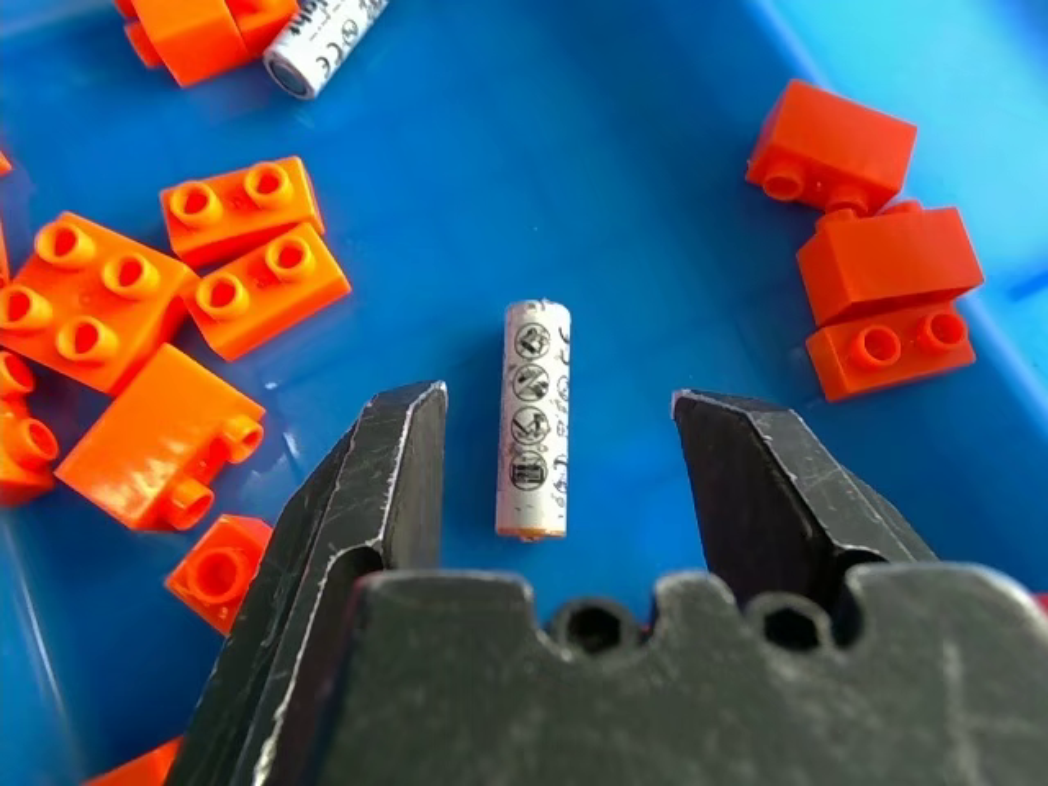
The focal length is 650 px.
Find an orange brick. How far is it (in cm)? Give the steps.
Position in the image: (148, 462)
Opposite edges: (112, 515), (218, 378)
Size in pixels = √((218 − 112)² + (515 − 378)²) = 173 px
Physical size ≈ 2.9 cm
Depth = focal length × physical size / size in pixels = 650 × 2.9 / 173 = 10.9 cm
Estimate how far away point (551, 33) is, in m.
0.162
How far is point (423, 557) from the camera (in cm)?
8.6
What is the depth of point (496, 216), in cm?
14.7
